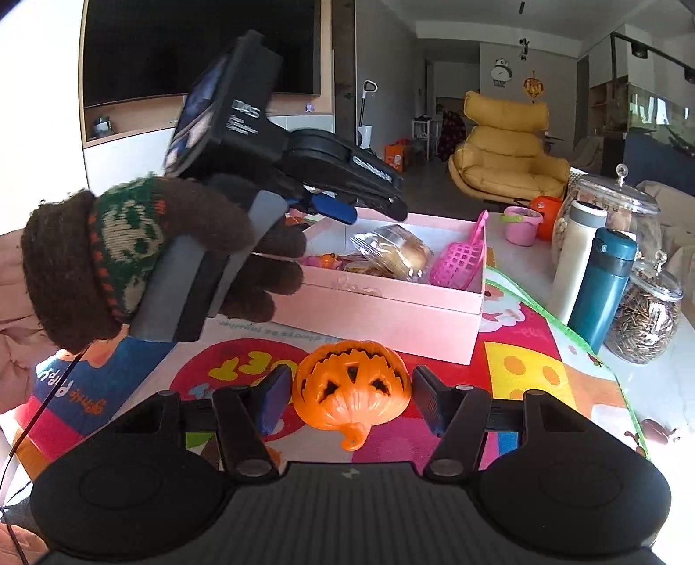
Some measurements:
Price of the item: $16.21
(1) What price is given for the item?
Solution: $16.21
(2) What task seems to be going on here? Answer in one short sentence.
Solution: A gripper is holding an orange toy pumpkin near a pink box of small items, perhaps to put it in or take it out.
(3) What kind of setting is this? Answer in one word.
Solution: Home
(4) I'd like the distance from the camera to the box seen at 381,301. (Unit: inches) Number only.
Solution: 10.3
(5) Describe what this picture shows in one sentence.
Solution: A black gripper holds an orange jack-o'-lantern pumpkin upside down over a colourful mat, with a gloved hand holding another gripper device by a pink box, and bottles, jars and a yellow armchair beyond.
